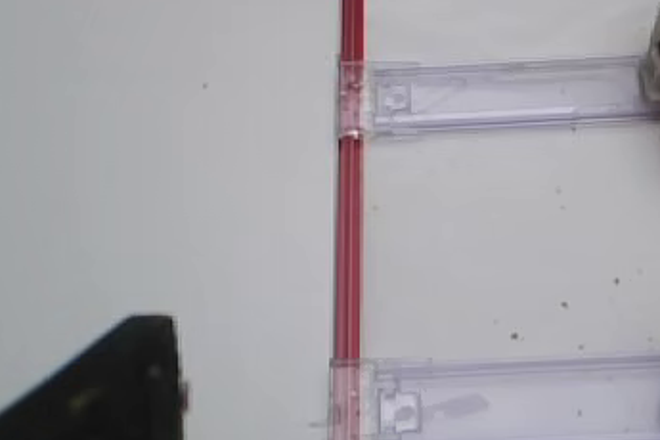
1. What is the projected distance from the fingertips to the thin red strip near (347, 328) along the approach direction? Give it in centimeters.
Approx. 20.3 centimeters
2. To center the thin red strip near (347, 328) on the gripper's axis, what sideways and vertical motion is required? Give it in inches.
Left: 1.0 inches, then down: 4.6 inches
